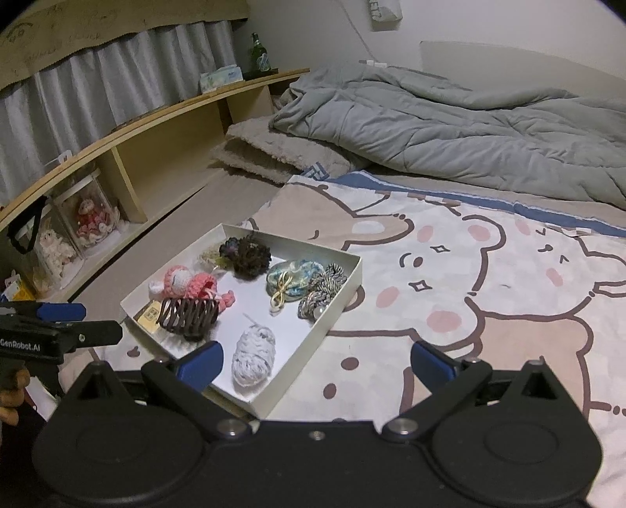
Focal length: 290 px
Between the surface at (458, 270) and the surface at (208, 144), the lens is nearest to the surface at (458, 270).
Between the surface at (80, 267) and the surface at (542, 246), the lens is nearest to the surface at (542, 246).
Between the surface at (214, 46) and the surface at (357, 88), the lens is nearest to the surface at (357, 88).
The surface at (392, 376) appears at a camera distance of 12.4 inches.
The Euclidean distance from the surface at (214, 46) to the surface at (357, 88) measures 32.1 inches.
